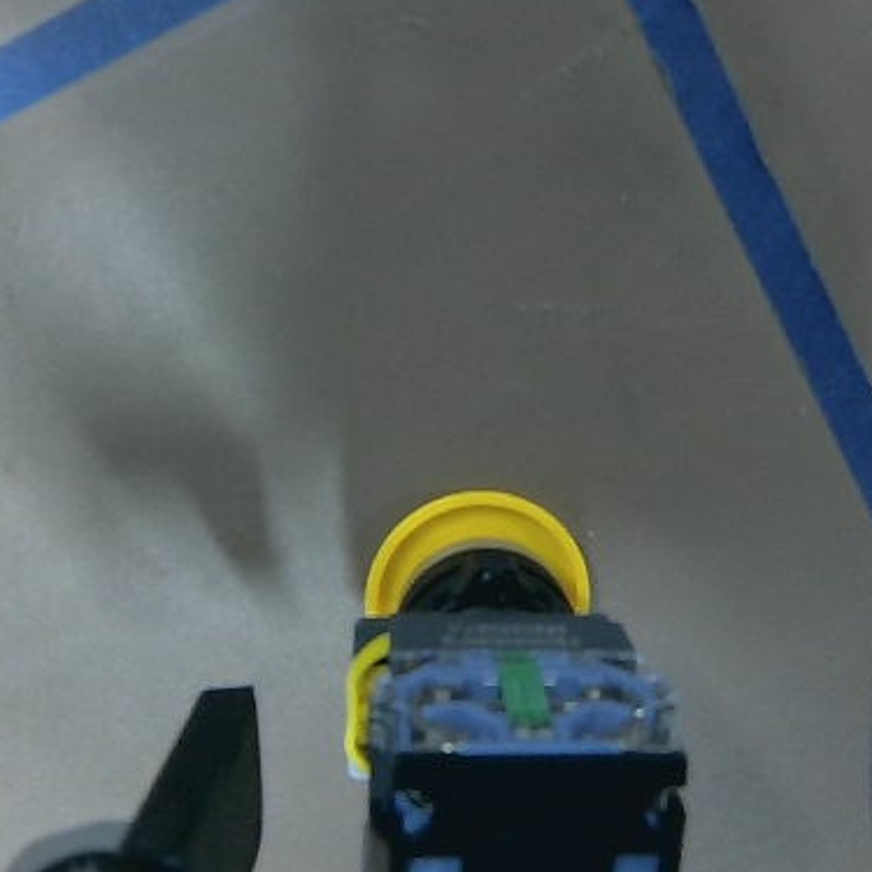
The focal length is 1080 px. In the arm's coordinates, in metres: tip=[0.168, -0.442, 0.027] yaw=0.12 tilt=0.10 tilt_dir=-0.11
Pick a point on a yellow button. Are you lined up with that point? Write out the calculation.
Yellow button: pixel (475, 556)
Going straight down, the gripper lands at: (559, 714)
Gap right in the picture ≈ -0.011 m
Gap up in the picture ≈ 0.019 m
Picture right, in the arm's axes = (cos(yaw), sin(yaw)) = (cos(0.12), sin(0.12)) = (0.993, 0.120)
Picture up, in the arm's axes = (-sin(yaw), cos(yaw)) = (-0.120, 0.993)
Move = gap right * picture right + gap up * picture up = -0.011 * (0.993, 0.120) + 0.019 * (-0.120, 0.993) = (-0.013, 0.018) m
Goal = tip + move = (0.168, -0.442) + (-0.013, 0.018) = (0.155, -0.424) m
Distance to move = sqrt((-0.013)^2 + 0.018^2) = 0.022 m
Lined up (within 0.02 m)? 0.022 >= 0.02, so no
